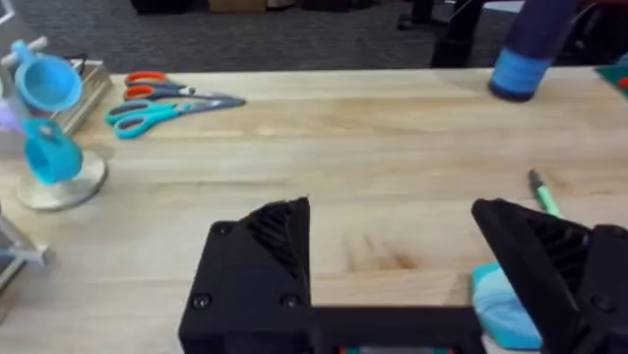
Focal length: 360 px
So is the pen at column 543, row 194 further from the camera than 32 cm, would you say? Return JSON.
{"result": true}
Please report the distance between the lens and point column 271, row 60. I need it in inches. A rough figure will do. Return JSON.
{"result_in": 99}
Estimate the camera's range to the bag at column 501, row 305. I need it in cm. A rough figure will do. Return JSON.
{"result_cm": 32}
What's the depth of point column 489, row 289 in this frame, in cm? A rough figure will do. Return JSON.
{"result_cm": 32}
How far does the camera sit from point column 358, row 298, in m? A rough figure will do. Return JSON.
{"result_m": 0.36}
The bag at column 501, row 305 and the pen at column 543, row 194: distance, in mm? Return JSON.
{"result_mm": 195}
